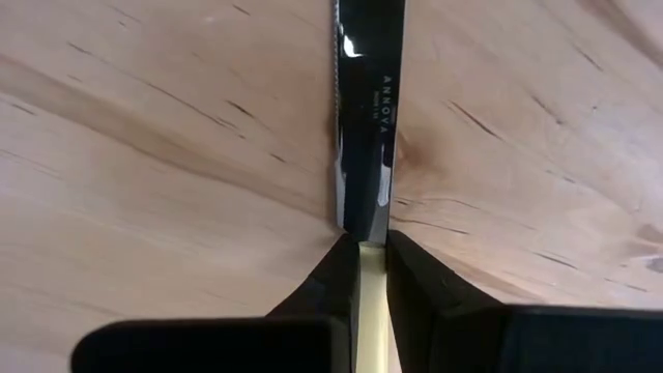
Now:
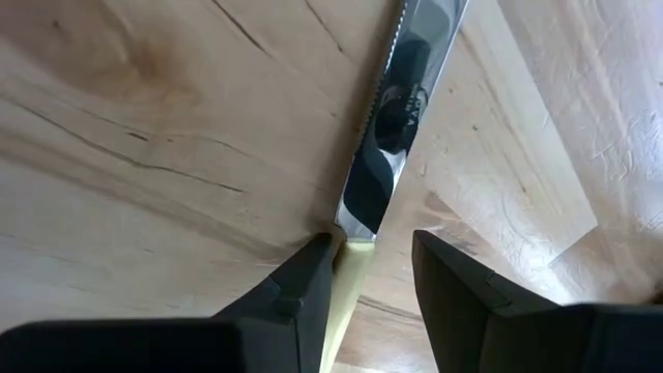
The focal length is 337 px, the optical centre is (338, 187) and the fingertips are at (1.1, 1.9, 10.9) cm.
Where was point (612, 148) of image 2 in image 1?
out of view
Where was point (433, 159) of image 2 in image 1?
[649, 195]
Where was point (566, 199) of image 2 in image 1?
out of view
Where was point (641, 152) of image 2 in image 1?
out of view
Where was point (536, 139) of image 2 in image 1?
out of view
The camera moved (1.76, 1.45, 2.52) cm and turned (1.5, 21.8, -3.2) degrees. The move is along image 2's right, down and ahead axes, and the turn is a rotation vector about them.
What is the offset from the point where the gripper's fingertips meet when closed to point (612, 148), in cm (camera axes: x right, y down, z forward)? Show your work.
Match in image 1: out of view, so can't triangulate
Estimated depth: about 10.9 cm
Right of the camera = (x - centre x) * depth / focal length = (612 - 338) * 10.9 / 337 = 8.9 cm
Down from the camera = (y - centre y) * depth / focal length = (148 - 187) * 10.9 / 337 = -1.3 cm
From the fingertips = (right, down, depth) - fingertips = (8.9, -1.3, 10.9) - (1.1, 1.9, 10.9) = (7.8, -3.2, 0.0) cm
Between the fingers? no
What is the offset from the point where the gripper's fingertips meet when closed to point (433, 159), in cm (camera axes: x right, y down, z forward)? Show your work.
Match in image 1: (649, 195)
Lens distortion: small
With the camera's turn undone = (649, 195) rotated by (-1.5, -21.8, 3.2) degrees = (466, 212)
Disparity in y = 212 - 159 = 53 px
Pixels from centre = 212 - 187 = 25 px
Depth = (focal length * move down - pixels from centre * move ahead) / disparity = (337 * 1.45 - 25 * 2.52) / 53 = (488.65 - 63) / 53 = 425.65 / 53 = 8.0 cm
Right of the camera = (x - centre x) * depth / focal length = (433 - 338) * 8.0 / 337 = 2.3 cm
Down from the camera = (y - centre y) * depth / focal length = (159 - 187) * 8.0 / 337 = -0.7 cm
From the fingertips = (right, down, depth) - fingertips = (2.3, -0.7, 8.0) - (1.1, 1.9, 10.9) = (1.2, -2.6, -2.9) cm
Between the fingers? no
